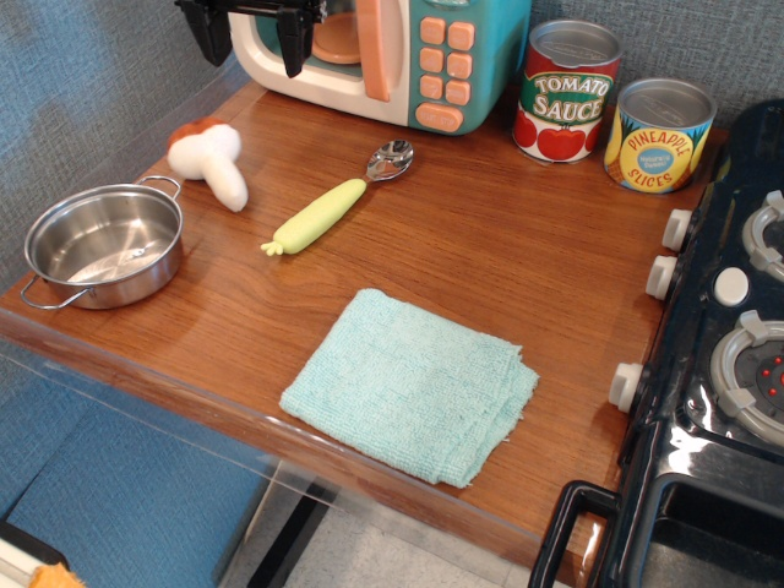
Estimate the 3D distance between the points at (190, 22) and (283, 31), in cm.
6.4
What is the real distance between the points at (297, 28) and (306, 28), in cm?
1.2
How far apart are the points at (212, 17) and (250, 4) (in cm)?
3.3
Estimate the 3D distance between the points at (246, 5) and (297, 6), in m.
0.037
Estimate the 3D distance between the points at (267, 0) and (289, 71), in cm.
4.6
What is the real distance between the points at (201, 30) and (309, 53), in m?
0.071
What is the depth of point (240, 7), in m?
0.468
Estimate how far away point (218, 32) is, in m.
0.494
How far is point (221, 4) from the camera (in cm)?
47.0
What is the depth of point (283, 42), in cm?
46.8
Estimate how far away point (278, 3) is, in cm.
46.1
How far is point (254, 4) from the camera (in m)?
0.463
